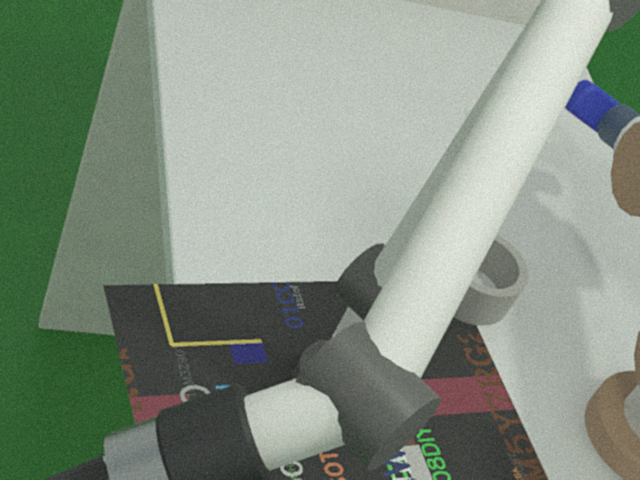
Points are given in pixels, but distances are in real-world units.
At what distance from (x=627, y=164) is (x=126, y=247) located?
0.946 metres

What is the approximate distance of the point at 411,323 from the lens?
71.7 centimetres

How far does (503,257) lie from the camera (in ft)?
4.235

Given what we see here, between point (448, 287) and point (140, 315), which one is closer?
point (448, 287)

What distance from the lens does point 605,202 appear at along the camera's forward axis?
1.484 m

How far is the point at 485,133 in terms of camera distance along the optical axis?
76.8 cm

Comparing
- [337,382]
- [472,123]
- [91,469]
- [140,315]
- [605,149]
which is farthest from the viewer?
[605,149]

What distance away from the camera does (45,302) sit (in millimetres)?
2018

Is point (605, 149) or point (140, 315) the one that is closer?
point (140, 315)

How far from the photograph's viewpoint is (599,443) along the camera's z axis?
3.877 feet

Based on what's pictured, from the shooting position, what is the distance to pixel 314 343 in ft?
3.682

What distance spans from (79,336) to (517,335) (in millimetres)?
1023

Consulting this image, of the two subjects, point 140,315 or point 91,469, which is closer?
point 91,469

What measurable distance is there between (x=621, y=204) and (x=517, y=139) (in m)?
0.517

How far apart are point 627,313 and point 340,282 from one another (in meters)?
0.472

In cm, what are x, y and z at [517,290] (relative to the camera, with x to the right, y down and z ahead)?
(20.5, 5.2, 124.3)

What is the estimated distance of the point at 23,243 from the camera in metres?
2.175

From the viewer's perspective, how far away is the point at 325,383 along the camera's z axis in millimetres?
702

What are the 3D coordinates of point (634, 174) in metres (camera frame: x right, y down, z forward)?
(0.323, -0.067, 1.229)

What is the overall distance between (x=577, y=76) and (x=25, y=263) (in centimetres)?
152.5

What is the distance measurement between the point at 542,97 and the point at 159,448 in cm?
32.9

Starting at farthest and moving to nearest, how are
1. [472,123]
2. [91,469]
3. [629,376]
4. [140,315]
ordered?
[629,376] > [140,315] > [472,123] > [91,469]

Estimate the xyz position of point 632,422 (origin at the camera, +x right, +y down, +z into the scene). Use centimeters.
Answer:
(30.7, 17.9, 117.7)
